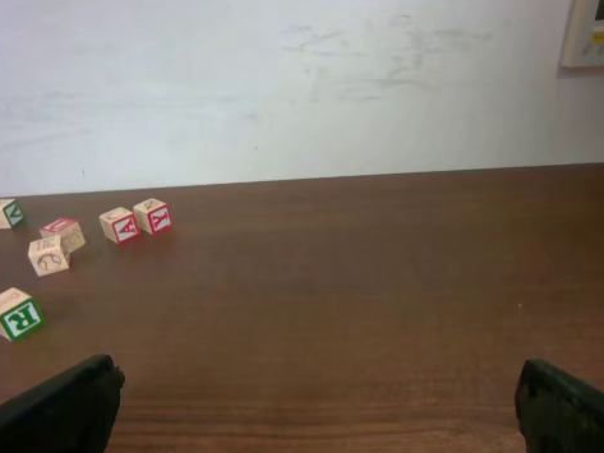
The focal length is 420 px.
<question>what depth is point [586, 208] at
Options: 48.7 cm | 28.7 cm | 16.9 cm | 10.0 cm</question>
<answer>48.7 cm</answer>
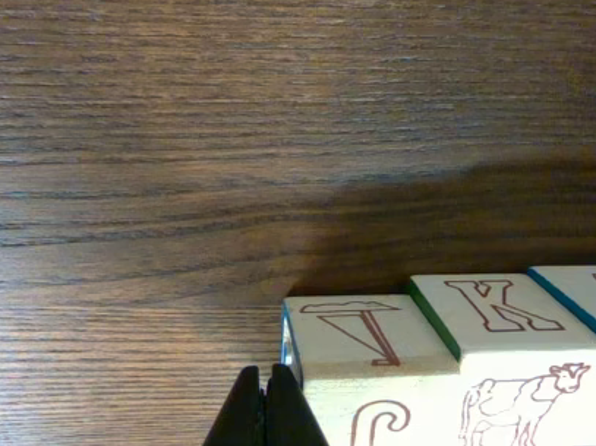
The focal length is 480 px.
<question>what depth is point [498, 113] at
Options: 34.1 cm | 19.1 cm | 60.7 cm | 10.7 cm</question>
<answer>10.7 cm</answer>
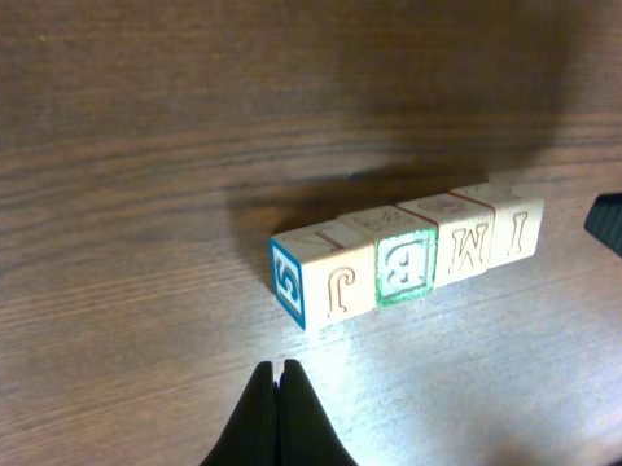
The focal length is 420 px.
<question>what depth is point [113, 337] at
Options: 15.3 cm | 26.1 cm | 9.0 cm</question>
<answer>15.3 cm</answer>
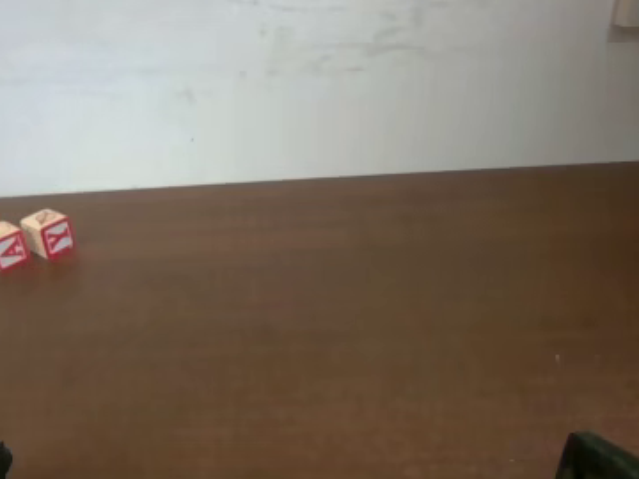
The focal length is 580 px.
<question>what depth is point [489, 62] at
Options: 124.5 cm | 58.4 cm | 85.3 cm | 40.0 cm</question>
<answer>58.4 cm</answer>
